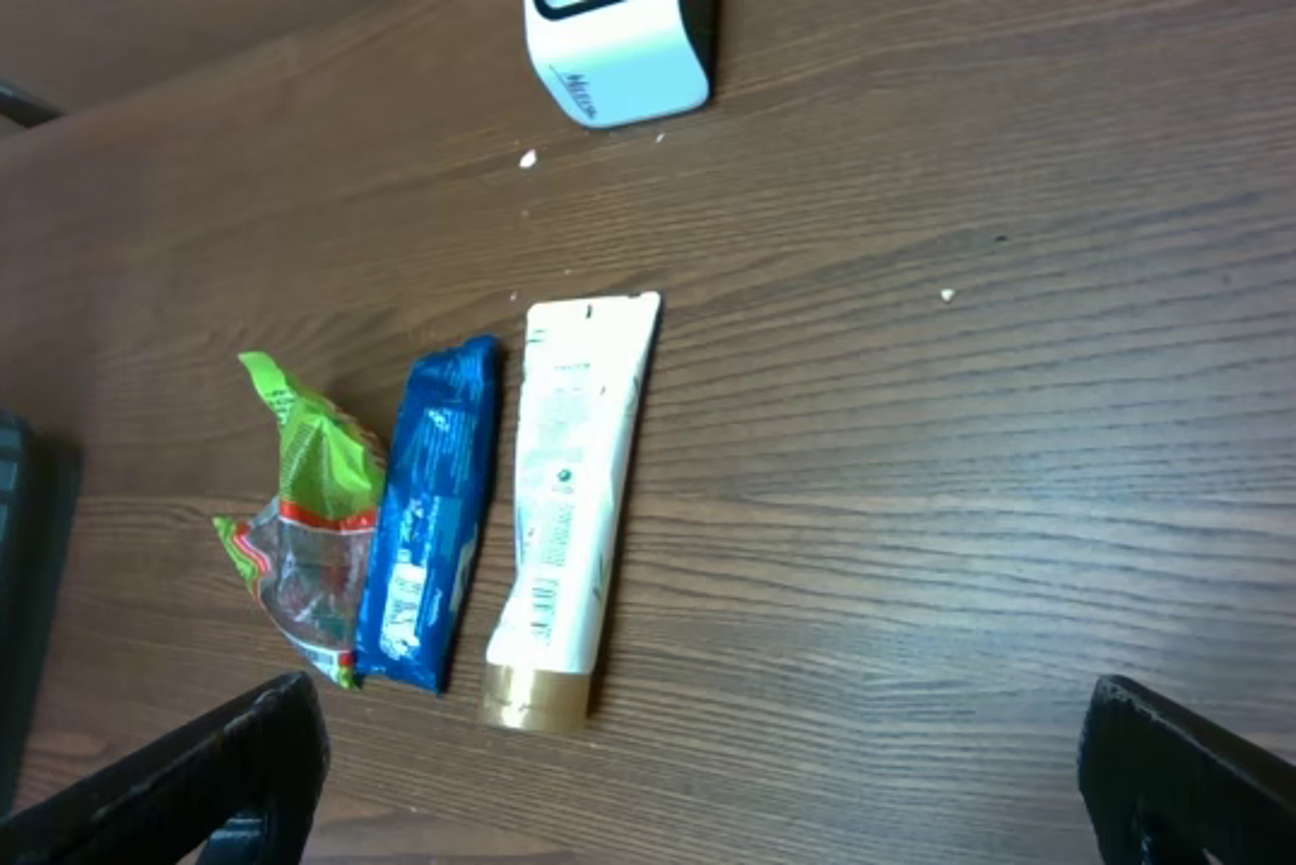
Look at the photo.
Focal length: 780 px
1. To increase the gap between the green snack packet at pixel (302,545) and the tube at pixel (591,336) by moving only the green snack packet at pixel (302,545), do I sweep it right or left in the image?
Left
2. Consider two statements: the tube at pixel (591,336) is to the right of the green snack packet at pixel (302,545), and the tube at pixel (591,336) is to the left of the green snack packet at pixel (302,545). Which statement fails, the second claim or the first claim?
The second claim
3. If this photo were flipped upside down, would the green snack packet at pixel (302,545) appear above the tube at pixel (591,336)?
Yes
